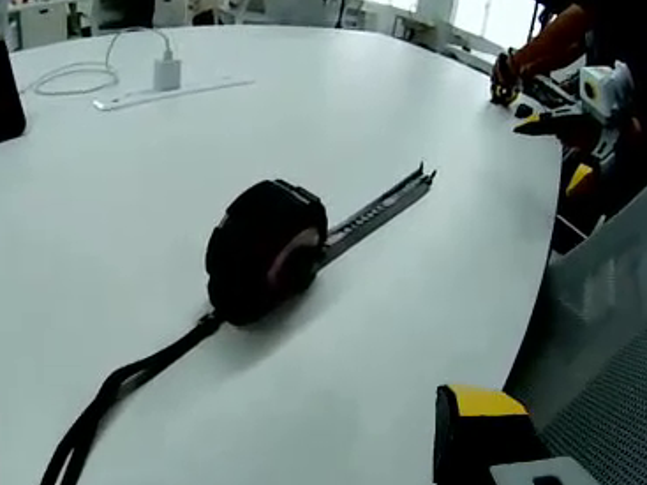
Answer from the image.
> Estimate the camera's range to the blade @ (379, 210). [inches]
Around 15.0in.
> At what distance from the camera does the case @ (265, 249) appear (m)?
The depth is 0.212m.
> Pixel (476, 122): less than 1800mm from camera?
yep
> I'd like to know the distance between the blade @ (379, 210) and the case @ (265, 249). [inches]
It comes to 7.6in.
